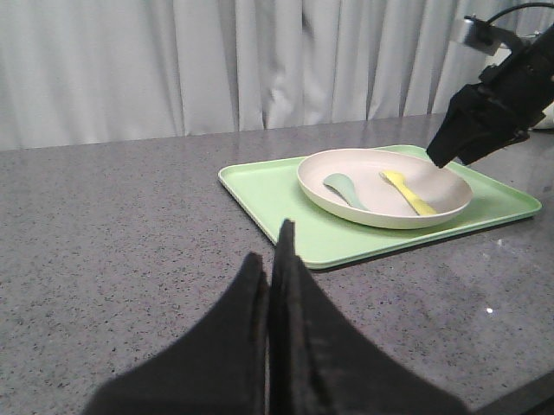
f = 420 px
Query: Need depth of point x=423, y=236 from the camera. [mm] Just the number.
Result: 465
Query: What distance is point x=209, y=191 from the camera at in mm? Just the number.
Result: 572
Query: depth of point x=13, y=79
[mm] Just the number.
Result: 648
Query: How far is point x=190, y=133 from me, looking through this camera in mm? Just the number.
Result: 795
Query: Please tell me the depth of point x=80, y=23 as seen from the camera. [mm] Just the number.
Result: 654
